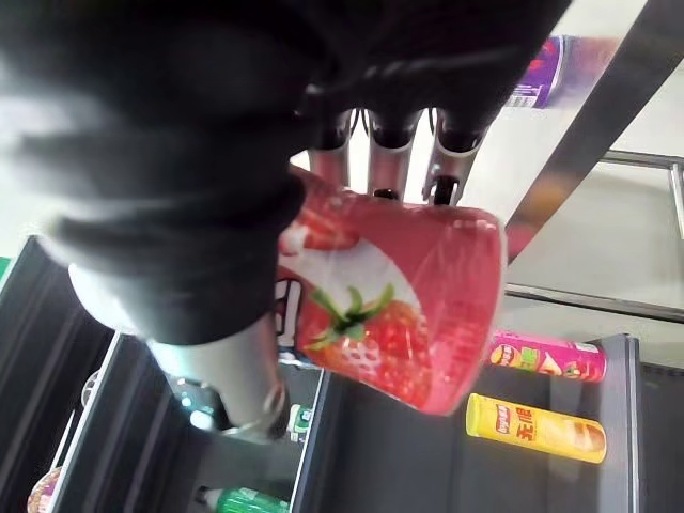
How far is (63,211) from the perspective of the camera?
4.9 cm

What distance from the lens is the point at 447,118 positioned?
9.7 centimetres

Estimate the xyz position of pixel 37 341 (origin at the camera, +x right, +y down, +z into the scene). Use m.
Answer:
(-0.728, 0.178, 0.791)

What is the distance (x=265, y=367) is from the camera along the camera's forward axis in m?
0.078

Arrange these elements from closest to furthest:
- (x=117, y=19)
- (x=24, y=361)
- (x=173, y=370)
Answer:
(x=117, y=19) → (x=173, y=370) → (x=24, y=361)

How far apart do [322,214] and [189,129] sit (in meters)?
0.055

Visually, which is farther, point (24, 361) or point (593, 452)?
point (24, 361)

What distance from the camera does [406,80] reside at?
0.075 meters

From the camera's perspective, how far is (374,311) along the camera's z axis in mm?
90

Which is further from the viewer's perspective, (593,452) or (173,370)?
(593,452)

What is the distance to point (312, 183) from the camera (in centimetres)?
10.6

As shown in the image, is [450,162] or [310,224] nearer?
[310,224]

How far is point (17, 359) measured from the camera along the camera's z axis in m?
0.749

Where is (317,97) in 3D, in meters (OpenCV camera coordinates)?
(-0.004, -0.040, 0.076)

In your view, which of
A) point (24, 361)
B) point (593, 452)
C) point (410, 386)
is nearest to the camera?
point (410, 386)

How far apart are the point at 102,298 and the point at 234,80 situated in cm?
7.6

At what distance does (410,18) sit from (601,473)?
0.735m

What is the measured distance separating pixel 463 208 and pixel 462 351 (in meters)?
0.042

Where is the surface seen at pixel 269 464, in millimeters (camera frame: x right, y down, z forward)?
(-149, 456, 756)

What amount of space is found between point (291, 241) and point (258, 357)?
0.036m

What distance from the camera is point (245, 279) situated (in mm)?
62

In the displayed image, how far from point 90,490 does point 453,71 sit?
2.662 ft

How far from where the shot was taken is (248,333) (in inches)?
2.76
